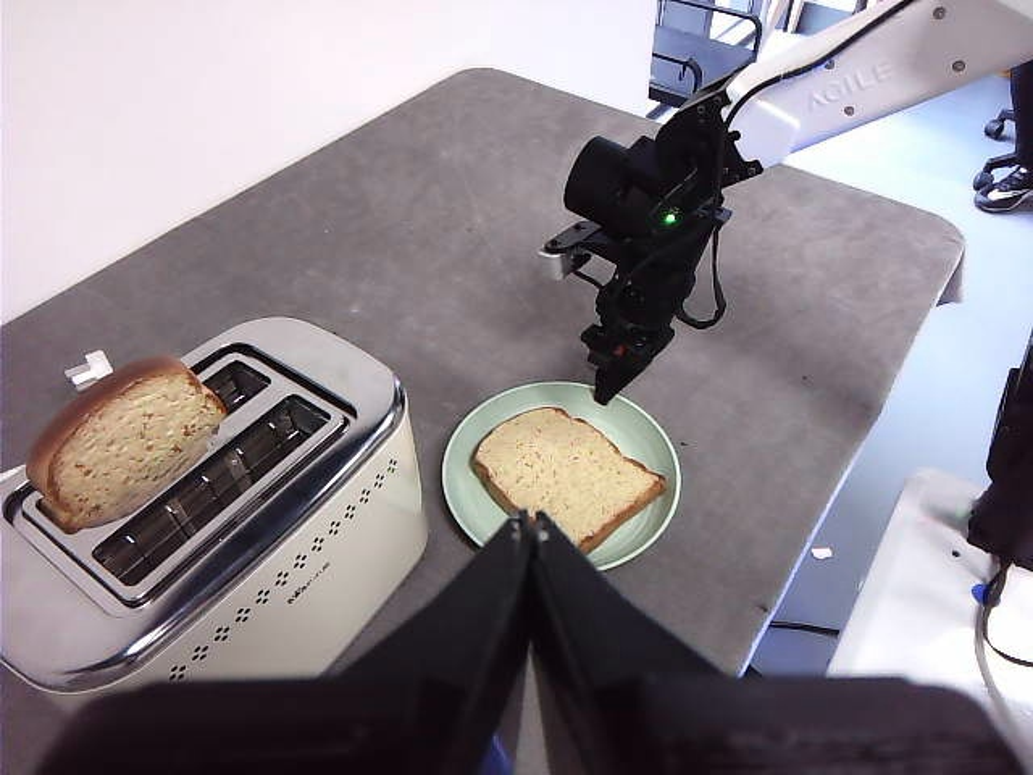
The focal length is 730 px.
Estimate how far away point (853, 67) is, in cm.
43.1
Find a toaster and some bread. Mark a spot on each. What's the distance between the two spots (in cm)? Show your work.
Toaster: at (252, 569), depth ≈ 38.7 cm
Bread: at (138, 428), depth ≈ 42.0 cm
Gap in the image plane ≈ 10.6 cm
Depth gap = 42.0 - 38.7 = 3.3 cm
Distance = √(gap in the image plane² + depth gap²) = √(10.6² + 3.3²) = 11.1 cm
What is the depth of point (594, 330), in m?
0.631
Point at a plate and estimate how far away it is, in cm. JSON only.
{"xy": [622, 420], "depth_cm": 68.8}
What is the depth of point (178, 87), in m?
0.841
